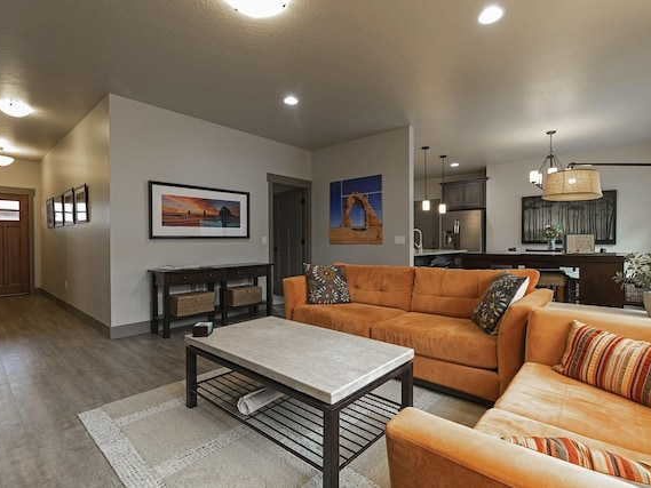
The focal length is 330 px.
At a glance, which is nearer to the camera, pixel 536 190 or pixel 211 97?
pixel 211 97

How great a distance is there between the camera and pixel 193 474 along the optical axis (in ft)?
5.35

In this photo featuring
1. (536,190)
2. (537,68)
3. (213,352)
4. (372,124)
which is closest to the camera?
(213,352)

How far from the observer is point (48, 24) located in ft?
8.48

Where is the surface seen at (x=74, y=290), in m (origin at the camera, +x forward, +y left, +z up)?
(5.05, 3.74, -0.70)

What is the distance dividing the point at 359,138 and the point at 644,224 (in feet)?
17.5

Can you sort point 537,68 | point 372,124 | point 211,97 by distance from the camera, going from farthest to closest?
1. point 372,124
2. point 211,97
3. point 537,68

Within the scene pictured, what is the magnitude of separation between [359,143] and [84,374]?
4.55 metres

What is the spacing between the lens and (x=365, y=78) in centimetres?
338

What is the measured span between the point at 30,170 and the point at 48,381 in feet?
21.4

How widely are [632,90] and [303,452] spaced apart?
4851mm

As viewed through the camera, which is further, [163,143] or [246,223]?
[246,223]

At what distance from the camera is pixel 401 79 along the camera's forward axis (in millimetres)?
3404

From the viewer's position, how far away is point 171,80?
3.47 metres

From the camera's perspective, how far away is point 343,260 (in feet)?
18.6

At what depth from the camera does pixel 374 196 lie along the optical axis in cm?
518

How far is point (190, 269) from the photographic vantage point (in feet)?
13.6

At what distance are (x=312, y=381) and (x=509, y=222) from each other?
7164 millimetres

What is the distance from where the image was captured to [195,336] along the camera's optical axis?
7.33ft

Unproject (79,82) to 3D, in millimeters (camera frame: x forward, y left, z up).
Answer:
(3556, 2588, 1700)

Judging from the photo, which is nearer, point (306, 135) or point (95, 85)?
point (95, 85)

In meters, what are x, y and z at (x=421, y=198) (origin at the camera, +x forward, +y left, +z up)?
(9.12, -2.65, 1.26)

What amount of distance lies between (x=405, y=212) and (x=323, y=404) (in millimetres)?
3767
